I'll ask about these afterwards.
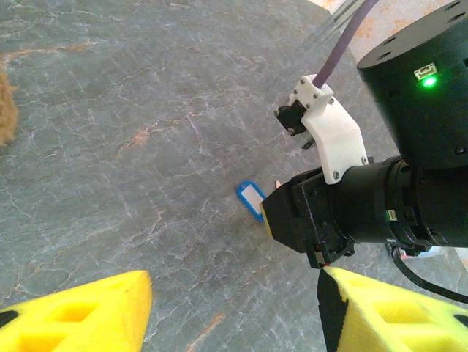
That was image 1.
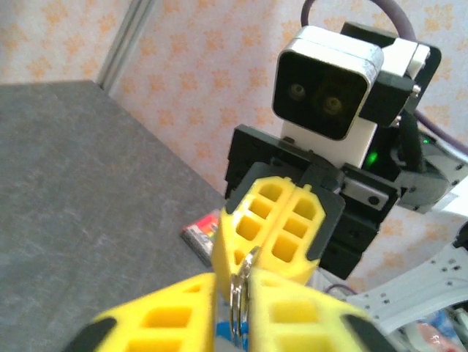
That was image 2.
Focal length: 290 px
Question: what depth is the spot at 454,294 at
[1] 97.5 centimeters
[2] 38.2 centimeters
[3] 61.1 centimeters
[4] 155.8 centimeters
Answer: 2

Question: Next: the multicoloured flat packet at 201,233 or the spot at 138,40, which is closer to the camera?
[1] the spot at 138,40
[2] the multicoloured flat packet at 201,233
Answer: 2

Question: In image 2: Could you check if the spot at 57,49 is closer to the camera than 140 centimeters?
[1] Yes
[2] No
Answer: 1

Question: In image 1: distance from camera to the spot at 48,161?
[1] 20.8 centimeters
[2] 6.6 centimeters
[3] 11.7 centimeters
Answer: 1

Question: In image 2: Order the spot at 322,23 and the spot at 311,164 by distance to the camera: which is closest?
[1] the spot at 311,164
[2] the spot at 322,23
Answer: 1

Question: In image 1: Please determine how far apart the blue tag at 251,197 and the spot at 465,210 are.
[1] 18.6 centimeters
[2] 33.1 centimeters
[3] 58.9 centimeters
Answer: 1

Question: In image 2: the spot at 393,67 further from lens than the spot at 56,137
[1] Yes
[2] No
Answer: 2

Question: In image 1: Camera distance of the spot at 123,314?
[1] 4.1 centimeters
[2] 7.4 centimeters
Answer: 2

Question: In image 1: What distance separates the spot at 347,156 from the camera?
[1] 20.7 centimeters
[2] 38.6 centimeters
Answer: 1

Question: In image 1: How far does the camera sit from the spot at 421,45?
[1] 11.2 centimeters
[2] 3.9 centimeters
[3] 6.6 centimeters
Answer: 1

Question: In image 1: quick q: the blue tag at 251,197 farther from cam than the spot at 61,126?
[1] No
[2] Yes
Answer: 2

